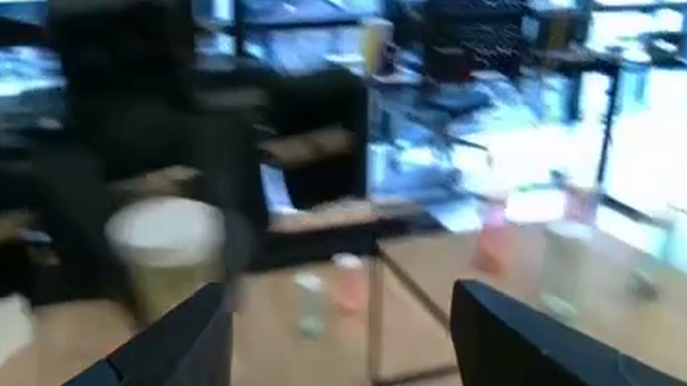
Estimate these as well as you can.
At what distance from the camera does the spot at (617, 93) appear (cm)? roughly 329cm
Using depth, how far is the spot at (348, 39) from the spot at (368, 239) (cm)? roughly 308cm
In this image, is the spot at (368, 239) over 70cm away from the camera? yep
At what distance from the camera does the spot at (37, 362) appear (cm)? roughly 58cm
Tell me the distance between the spot at (458, 52) and the spot at (37, 362). Answer in cm. roughly 222cm
